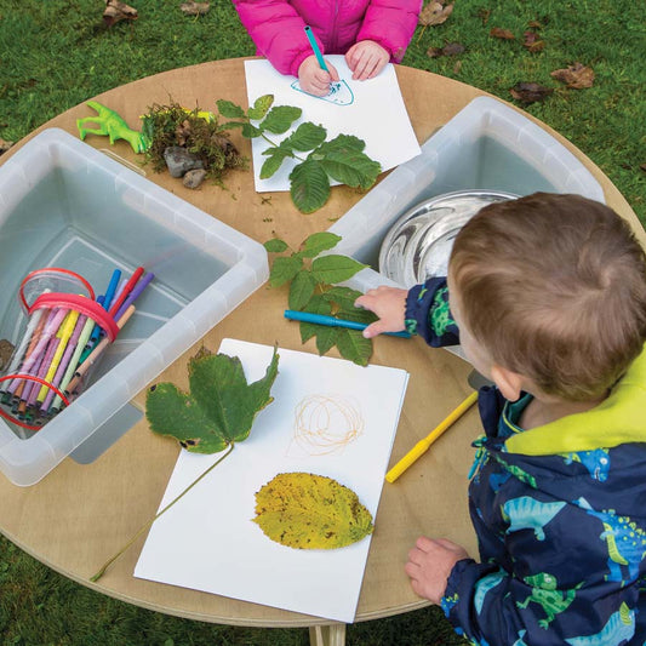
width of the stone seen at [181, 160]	0.05m
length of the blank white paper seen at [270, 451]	0.32m
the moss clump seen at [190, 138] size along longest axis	0.14m
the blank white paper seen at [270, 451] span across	0.21m
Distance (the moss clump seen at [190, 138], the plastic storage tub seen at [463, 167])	0.36m
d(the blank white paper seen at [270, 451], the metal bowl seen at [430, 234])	0.38m
